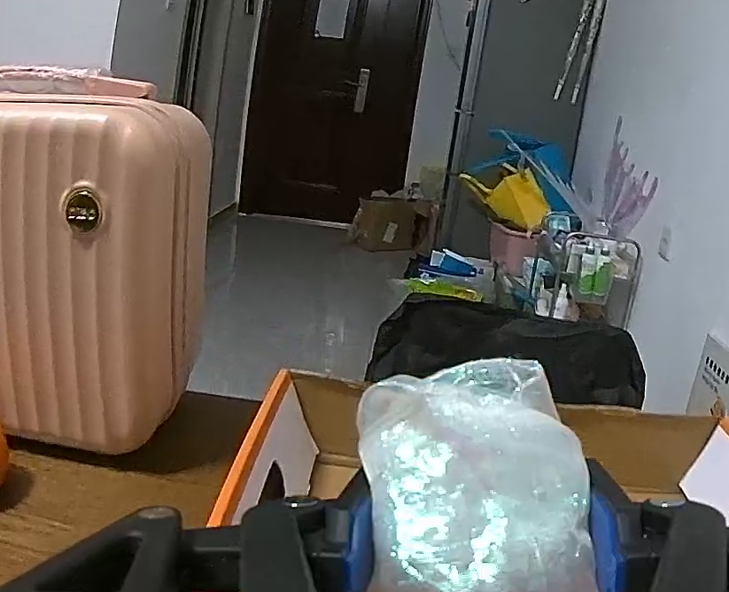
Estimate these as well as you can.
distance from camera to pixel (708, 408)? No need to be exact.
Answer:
132 cm
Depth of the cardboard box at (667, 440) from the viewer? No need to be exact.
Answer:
45 cm
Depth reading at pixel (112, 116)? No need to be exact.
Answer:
37 cm
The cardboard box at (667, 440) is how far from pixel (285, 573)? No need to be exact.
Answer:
44 cm
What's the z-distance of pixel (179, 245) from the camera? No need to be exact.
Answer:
44 cm
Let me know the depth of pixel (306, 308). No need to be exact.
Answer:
306 cm
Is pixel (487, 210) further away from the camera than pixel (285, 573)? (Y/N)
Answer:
Y
